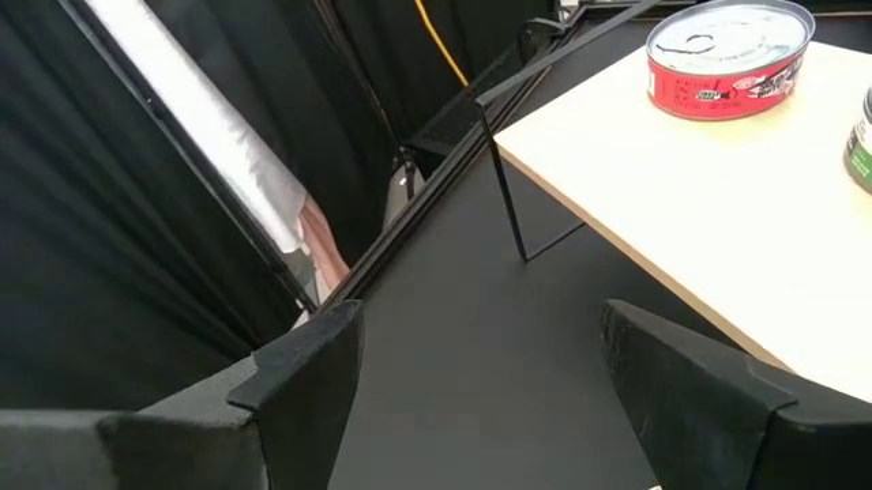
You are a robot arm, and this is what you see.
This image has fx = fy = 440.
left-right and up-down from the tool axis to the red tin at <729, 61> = 15.6 centimeters right, 7.1 centimeters up
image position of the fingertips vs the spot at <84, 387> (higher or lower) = higher
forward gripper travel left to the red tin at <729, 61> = 17.8 centimeters
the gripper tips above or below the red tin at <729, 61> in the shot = below
